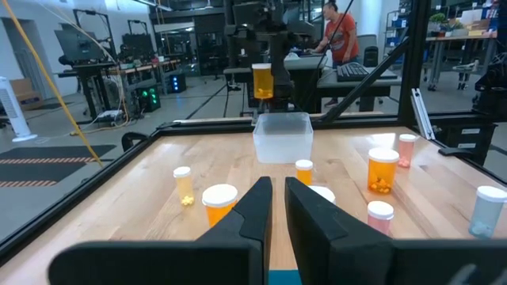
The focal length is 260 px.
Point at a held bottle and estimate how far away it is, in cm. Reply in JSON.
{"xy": [263, 81], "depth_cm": 53.5}
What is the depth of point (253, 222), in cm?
6.7
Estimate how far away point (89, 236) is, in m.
0.364
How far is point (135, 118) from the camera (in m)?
4.129
